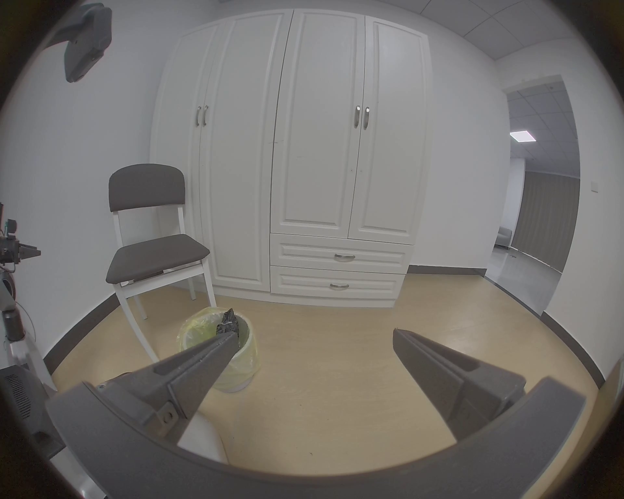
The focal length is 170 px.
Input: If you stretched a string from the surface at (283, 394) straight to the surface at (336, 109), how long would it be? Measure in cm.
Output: ~120.7 cm
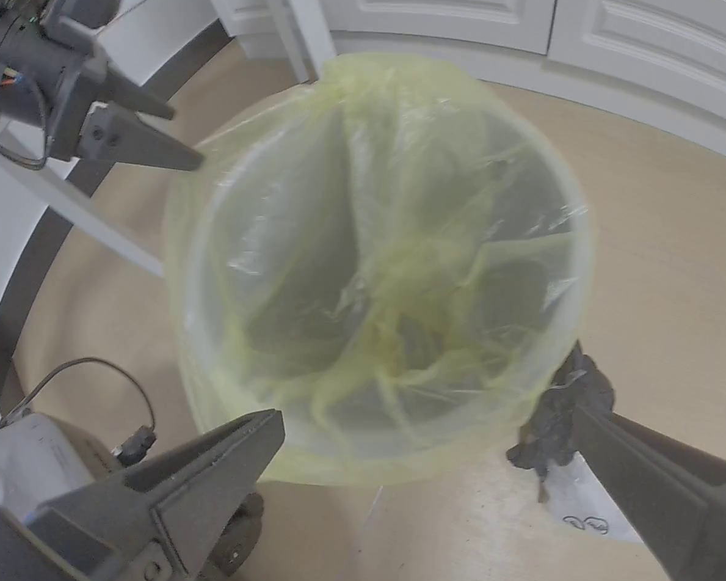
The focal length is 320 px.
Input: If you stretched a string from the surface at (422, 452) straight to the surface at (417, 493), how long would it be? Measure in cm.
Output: ~25.3 cm
